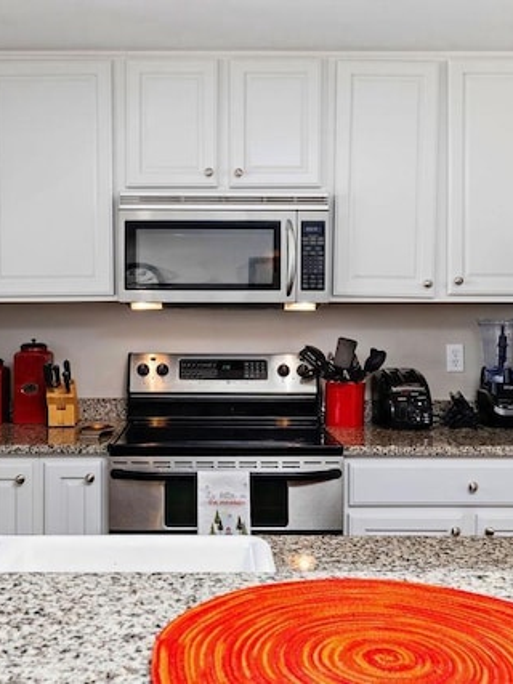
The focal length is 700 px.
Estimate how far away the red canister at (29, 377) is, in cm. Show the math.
Opposite edges: (34, 338), (25, 425)
Actual size ≈ 35.6 cm
Apparent size = sqrt((34 - 25)^2 + (425 - 338)^2) = 87 px
Distance from the camera = focal length * actual size / apparent size = 700 * 35.6 / 87 = 286.4 cm
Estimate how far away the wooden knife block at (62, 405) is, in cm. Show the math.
Opposite edges: (62, 386), (62, 427)
Actual size ≈ 16.5 cm
Apparent size = 427 - 386 = 41 px
Distance from the camera = focal length * actual size / apparent size = 700 * 16.5 / 41 = 281.7 cm
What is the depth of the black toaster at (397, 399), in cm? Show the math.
Opposite edges: (370, 399), (432, 399)
Actual size ≈ 24.4 cm
Apparent size = 432 - 370 = 62 px
Distance from the camera = focal length * actual size / apparent size = 700 * 24.4 / 62 = 275.5 cm
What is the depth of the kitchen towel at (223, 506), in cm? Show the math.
Opposite edges: (224, 470), (224, 535)
Actual size ≈ 22.3 cm
Apparent size = 535 - 470 = 65 px
Distance from the camera = focal length * actual size / apparent size = 700 * 22.3 / 65 = 240.2 cm
